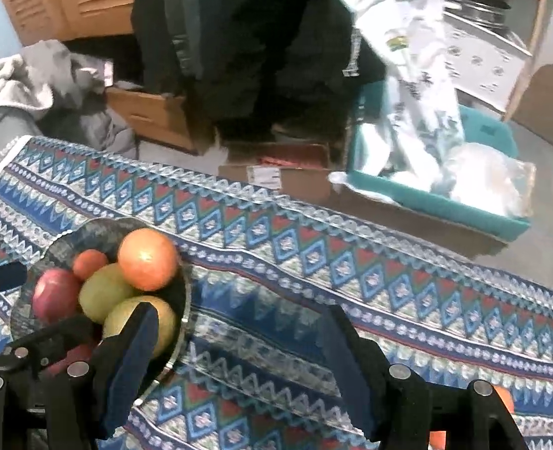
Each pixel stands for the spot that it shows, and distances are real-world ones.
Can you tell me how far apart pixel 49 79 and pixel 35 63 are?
0.247 feet

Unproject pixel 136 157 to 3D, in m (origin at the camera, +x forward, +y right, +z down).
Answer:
(0.952, -0.471, -0.234)

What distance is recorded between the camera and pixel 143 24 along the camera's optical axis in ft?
1.608

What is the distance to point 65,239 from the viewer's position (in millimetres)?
340

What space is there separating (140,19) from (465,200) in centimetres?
69.5

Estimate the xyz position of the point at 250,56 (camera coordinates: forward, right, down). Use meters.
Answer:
(0.476, -0.037, -0.293)

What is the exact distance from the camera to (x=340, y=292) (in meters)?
0.331

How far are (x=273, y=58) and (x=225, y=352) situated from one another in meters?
0.504

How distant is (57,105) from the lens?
639 millimetres

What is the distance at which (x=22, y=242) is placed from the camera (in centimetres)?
36.2

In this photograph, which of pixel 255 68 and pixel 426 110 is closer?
pixel 426 110

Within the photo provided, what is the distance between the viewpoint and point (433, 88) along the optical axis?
1.567 feet

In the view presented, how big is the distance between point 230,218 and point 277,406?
228 millimetres

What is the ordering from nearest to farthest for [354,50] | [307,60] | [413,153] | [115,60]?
[354,50], [413,153], [307,60], [115,60]

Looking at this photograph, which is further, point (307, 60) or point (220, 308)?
point (307, 60)

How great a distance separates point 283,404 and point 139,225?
0.934 ft

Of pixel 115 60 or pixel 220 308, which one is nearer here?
pixel 220 308

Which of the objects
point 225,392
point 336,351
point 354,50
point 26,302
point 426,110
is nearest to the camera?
point 336,351

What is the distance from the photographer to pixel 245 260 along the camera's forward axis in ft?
1.073

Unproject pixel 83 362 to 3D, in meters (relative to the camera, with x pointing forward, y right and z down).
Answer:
(0.068, -0.054, 0.039)

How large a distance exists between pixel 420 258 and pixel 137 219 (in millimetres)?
366

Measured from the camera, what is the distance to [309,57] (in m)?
0.515

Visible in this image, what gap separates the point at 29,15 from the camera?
23.39 inches
